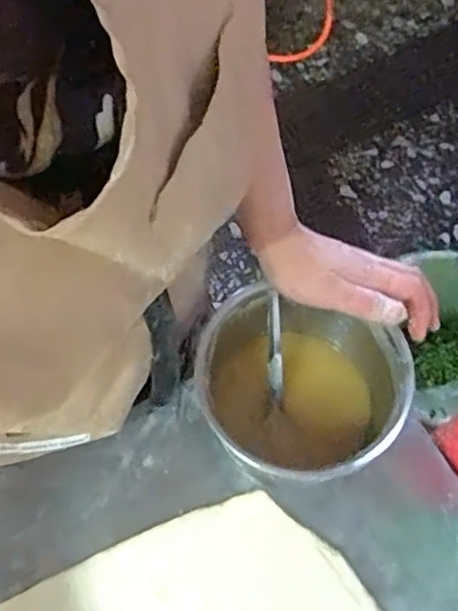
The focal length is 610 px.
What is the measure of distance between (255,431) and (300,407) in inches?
1.93

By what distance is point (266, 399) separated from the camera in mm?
528

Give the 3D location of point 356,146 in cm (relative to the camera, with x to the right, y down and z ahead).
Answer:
(33.3, -40.9, 165.9)

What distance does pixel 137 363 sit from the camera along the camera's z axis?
45.7 centimetres

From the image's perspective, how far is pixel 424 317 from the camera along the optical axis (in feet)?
1.533

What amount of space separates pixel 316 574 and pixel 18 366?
314 millimetres

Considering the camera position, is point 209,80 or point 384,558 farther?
point 384,558

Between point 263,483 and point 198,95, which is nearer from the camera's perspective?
point 198,95

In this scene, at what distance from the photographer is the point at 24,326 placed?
0.275 m

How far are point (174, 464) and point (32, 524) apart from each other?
0.143 meters

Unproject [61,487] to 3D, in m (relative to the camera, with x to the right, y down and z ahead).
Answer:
(-0.151, 0.163, 0.539)

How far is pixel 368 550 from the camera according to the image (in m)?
0.485

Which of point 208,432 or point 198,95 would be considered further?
point 208,432

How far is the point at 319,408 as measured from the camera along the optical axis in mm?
542

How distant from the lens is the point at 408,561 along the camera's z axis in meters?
0.485

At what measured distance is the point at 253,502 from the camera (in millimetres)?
495

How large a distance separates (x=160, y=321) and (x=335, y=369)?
0.180 meters

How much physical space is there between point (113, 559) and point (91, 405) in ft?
0.453

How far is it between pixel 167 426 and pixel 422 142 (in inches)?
54.57

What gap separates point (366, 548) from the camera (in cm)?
48.6

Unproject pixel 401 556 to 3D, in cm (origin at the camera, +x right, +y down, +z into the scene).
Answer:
(14.2, 20.7, 48.6)
